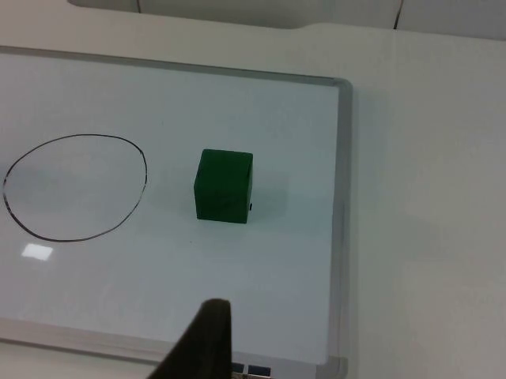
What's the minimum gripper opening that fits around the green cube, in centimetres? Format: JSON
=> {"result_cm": 5.0}
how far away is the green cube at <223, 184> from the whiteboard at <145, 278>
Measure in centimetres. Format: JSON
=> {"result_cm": 10.8}
